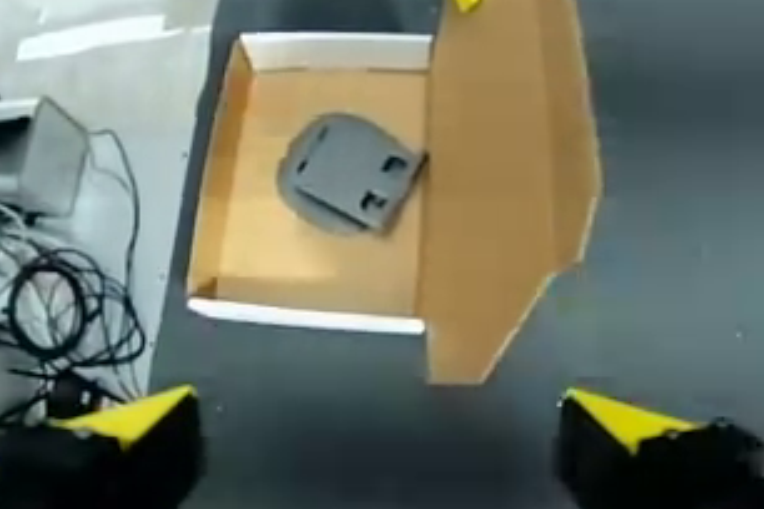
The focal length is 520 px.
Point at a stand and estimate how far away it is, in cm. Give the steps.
Location: (350, 170)
Opposite edges: (317, 224), (376, 125)
Size in the image = √((376 − 317)² + (224 − 125)²) = 115 px
Real size ≈ 7.9 cm
Depth = focal length × real size ÷ size in the image = 520 × 7.9 ÷ 115 = 35.7 cm
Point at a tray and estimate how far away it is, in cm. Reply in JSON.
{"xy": [250, 195], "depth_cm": 36.9}
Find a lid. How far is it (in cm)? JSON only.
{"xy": [500, 145], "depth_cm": 21.4}
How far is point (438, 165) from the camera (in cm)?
32.1
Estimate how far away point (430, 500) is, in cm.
29.3
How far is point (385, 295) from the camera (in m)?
0.338
